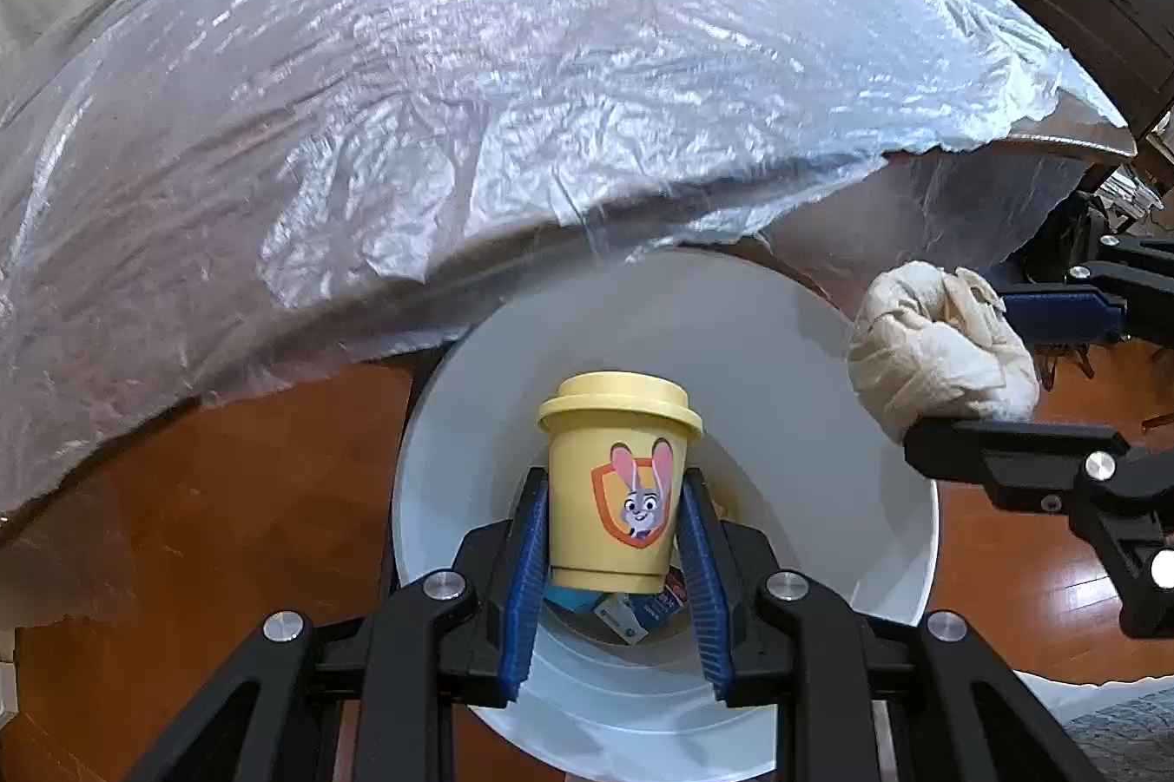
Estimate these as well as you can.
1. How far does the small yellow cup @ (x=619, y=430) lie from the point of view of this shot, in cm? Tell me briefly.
The depth of the small yellow cup @ (x=619, y=430) is 10.5 centimeters.
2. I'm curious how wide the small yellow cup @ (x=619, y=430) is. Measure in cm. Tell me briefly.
A grasp on the small yellow cup @ (x=619, y=430) requires a jaw opening of about 2.7 centimeters.
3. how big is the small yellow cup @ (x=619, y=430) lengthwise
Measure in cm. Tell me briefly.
In real life, the small yellow cup @ (x=619, y=430) is about 4.5 centimeters long.
